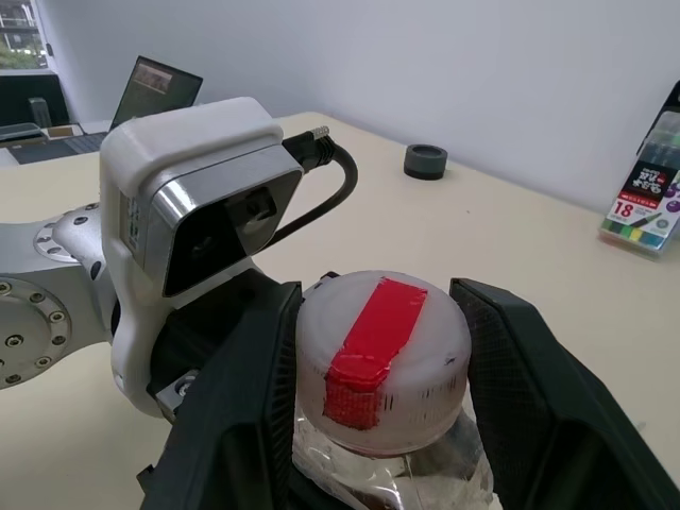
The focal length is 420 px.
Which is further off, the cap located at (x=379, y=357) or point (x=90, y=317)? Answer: Point (x=90, y=317)
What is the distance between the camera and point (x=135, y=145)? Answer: Approx. 10.0 cm
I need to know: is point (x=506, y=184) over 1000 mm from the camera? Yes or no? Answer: No
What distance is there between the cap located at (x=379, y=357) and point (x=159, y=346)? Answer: Approx. 10.1 cm
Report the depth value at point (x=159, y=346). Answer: Approx. 15.0 cm
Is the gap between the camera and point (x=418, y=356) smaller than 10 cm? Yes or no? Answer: Yes
